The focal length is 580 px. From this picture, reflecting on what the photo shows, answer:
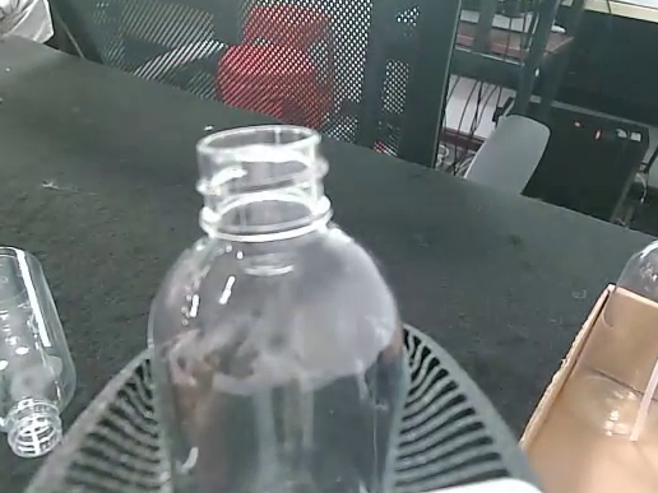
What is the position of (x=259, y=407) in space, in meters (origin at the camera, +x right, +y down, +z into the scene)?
(-0.014, 0.031, 0.113)

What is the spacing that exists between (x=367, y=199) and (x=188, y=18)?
29.7 cm

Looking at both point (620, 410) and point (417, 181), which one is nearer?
point (620, 410)

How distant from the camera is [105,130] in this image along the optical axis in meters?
0.46

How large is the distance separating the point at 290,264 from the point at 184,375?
31 mm

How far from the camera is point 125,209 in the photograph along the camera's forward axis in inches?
14.69

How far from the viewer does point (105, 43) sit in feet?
2.01

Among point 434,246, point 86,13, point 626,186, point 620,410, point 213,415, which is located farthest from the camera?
point 626,186

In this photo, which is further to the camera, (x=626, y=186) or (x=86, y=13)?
(x=626, y=186)

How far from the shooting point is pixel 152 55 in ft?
1.98

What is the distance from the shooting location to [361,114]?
565mm

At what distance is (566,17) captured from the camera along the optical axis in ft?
3.81

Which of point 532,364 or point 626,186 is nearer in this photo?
point 532,364

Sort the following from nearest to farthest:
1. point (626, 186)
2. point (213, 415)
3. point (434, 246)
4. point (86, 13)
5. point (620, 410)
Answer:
point (213, 415)
point (620, 410)
point (434, 246)
point (86, 13)
point (626, 186)

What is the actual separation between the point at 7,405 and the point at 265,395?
0.17 metres

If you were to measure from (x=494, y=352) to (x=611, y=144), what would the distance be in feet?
4.13

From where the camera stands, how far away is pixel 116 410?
11.8 cm

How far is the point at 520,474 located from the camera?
10.6cm

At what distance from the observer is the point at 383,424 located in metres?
0.12

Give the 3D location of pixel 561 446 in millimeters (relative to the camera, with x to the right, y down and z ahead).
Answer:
(103, 89, 262)

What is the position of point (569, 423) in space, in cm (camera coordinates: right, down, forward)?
(11.1, 8.2, 27.2)
